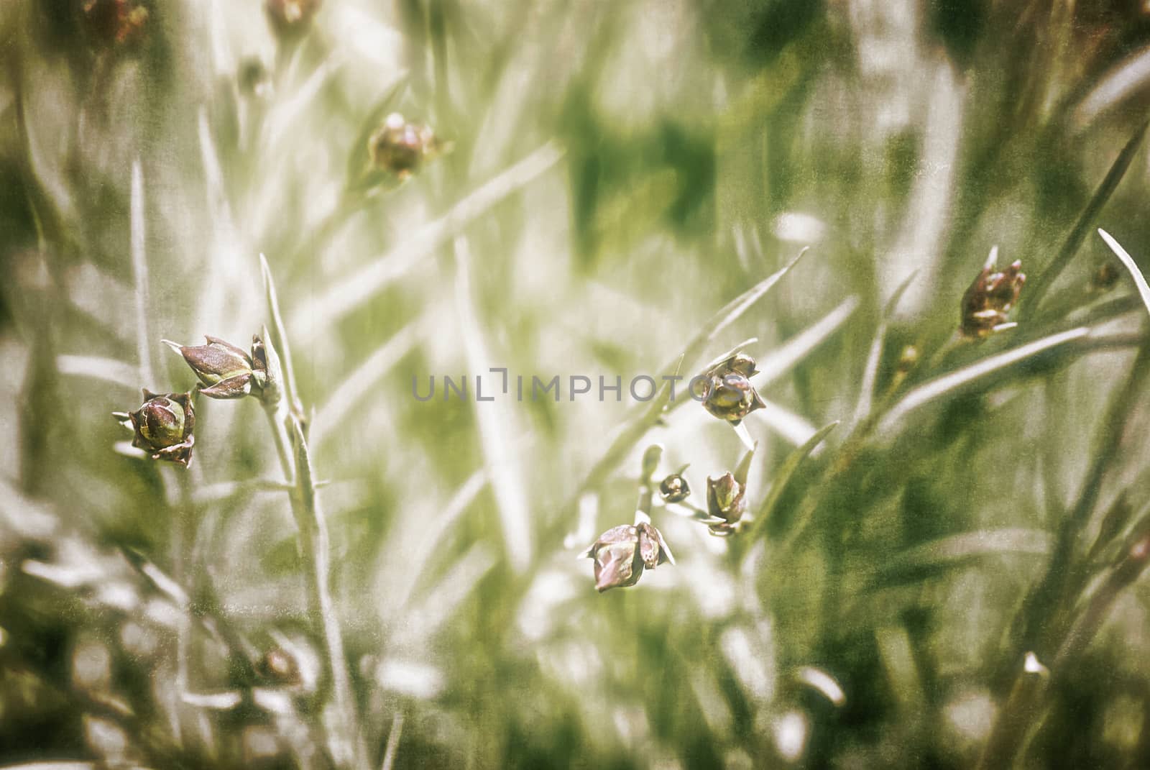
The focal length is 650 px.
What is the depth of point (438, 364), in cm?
5.6
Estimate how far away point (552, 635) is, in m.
0.058
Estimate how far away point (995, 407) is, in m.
0.057
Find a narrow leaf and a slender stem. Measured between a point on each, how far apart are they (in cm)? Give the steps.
Narrow leaf: pixel (785, 479), depth ≈ 5.5 cm
Slender stem: pixel (316, 576), depth ≈ 5.5 cm
Offset in the image plane ≈ 4.1 cm
Depth offset = 5.5 − 5.5 = 0.0 cm
Distance = √(offset in the image plane² + depth offset²) = √(4.1² + 0.0²) = 4.1 cm
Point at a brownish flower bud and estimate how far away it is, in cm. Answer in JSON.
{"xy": [627, 555], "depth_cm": 5.0}
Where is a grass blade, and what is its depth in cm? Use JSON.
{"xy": [494, 427], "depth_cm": 5.6}
